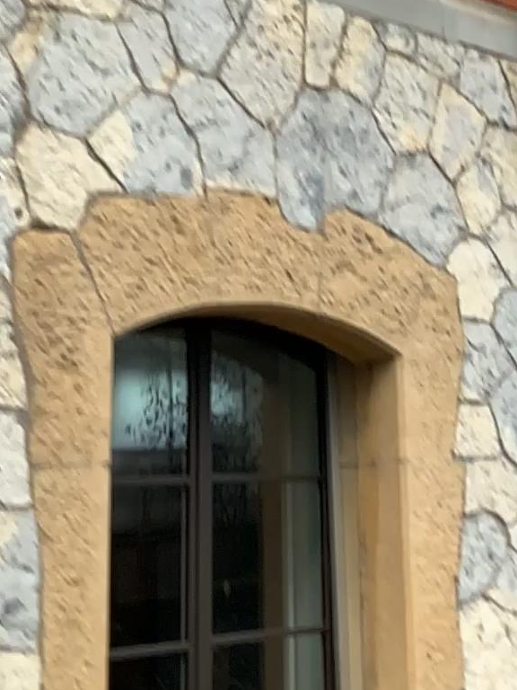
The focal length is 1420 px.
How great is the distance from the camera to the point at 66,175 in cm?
456

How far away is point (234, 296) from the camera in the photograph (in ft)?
16.0

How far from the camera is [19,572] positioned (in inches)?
170

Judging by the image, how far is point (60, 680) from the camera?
14.2 ft

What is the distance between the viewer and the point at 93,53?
4.70 metres

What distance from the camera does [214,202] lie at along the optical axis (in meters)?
4.95

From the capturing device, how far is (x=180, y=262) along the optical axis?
4.81 meters
